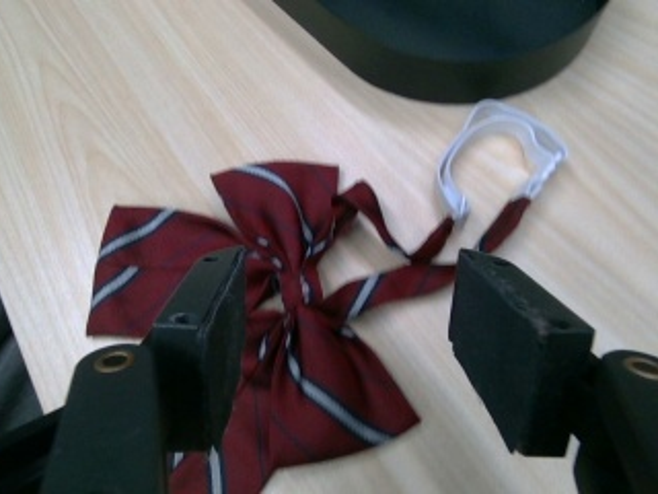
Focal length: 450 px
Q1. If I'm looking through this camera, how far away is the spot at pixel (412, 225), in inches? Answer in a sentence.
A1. The distance between the lens and the spot at pixel (412, 225) is 8.1 in.

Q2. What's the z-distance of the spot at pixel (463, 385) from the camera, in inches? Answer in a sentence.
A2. The depth of the spot at pixel (463, 385) is 7.0 in.

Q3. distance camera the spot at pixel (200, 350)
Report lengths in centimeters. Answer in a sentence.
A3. The range from the camera to the spot at pixel (200, 350) is 6.8 cm.

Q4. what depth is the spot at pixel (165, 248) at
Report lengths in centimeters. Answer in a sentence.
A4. In this image, the depth of the spot at pixel (165, 248) is roughly 20.2 cm.

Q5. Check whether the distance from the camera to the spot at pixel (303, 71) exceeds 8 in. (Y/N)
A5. Y.

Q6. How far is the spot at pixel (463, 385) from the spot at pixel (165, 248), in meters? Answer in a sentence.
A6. As the crow flies, the spot at pixel (463, 385) to the spot at pixel (165, 248) is 0.141 m.

